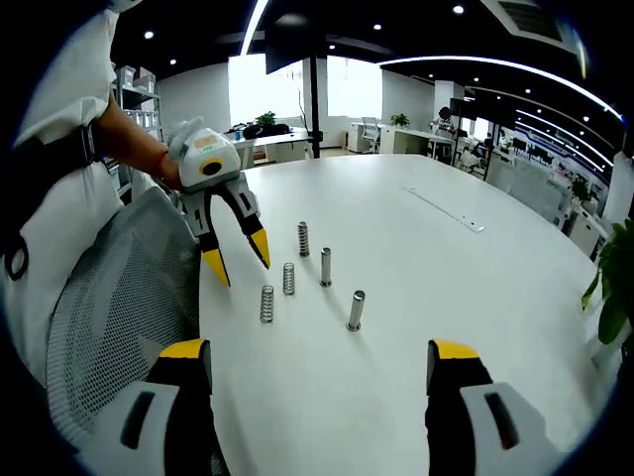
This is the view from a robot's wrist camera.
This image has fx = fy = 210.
Depth of the pins located at column 357, row 310 from the viewer, in cm? Answer in JSON. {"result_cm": 20.8}
Is the separation between the point at column 207, row 98 and the camera under 540 centimeters? Answer in JSON. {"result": true}
is the point at column 183, row 174 behind the point at column 215, row 296 depth-wise
Answer in JSON. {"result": false}
farther from camera: the point at column 312, row 344 or the point at column 425, row 289? Answer in JSON. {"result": "point at column 425, row 289"}
Please estimate how far the point at column 183, row 174 lies from the pins located at column 357, row 310. Answer in cm. Answer in JSON. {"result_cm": 24.0}
Checking: how far is the point at column 298, row 270 from my camera right now, in cm? Answer in JSON. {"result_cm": 31.5}
the point at column 359, row 246 further than 20 centimeters from cam
Answer in JSON. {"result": true}
Between the point at column 425, row 289 and the point at column 359, row 246, how far is it, in cm? Answer in JSON. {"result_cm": 13.7}
